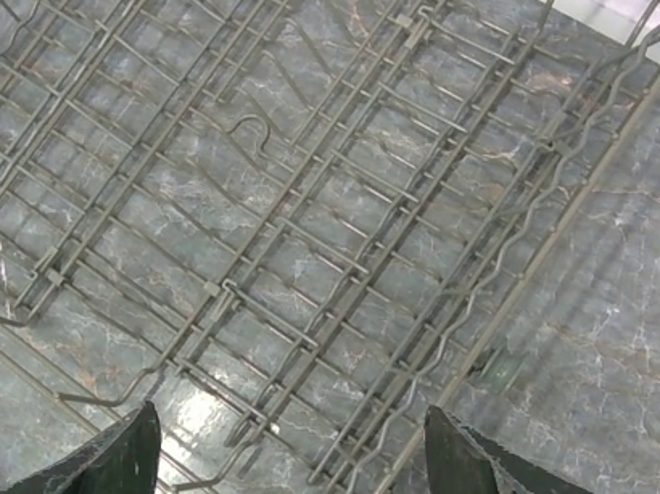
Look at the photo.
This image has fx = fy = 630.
How far apart are the fingertips and the dish rack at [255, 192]?
Answer: 12.7 inches.
